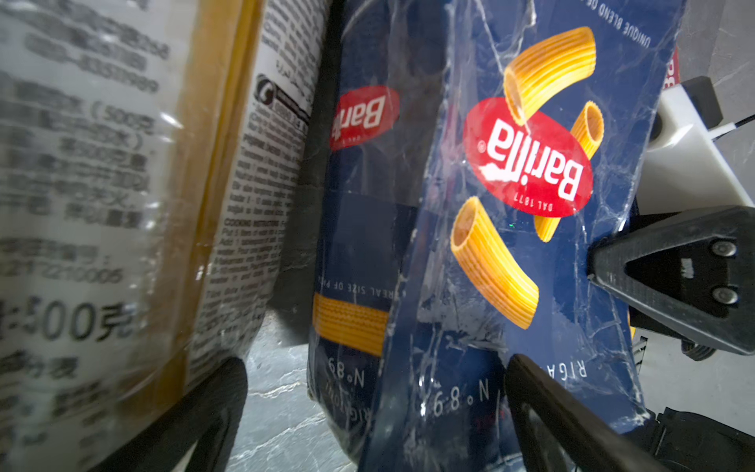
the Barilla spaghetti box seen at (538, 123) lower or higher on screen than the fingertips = higher
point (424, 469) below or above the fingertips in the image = below
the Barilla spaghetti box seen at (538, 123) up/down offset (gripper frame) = 76 millimeters up
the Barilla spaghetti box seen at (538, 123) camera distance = 95 millimeters
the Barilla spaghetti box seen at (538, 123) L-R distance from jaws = 59 millimeters to the right
